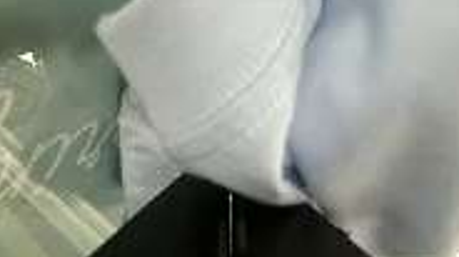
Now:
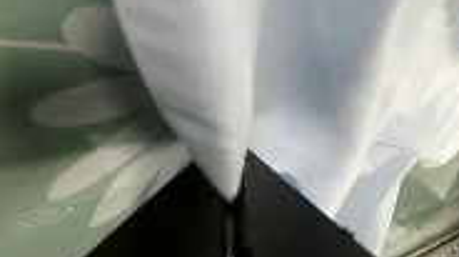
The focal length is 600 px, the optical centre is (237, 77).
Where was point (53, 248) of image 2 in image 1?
out of view
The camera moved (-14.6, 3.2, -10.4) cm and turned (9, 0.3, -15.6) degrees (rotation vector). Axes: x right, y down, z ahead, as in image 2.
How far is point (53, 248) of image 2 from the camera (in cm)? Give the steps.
Same point in image 1: out of view, so can't triangulate
Depth by eye ≈ 16.8 cm
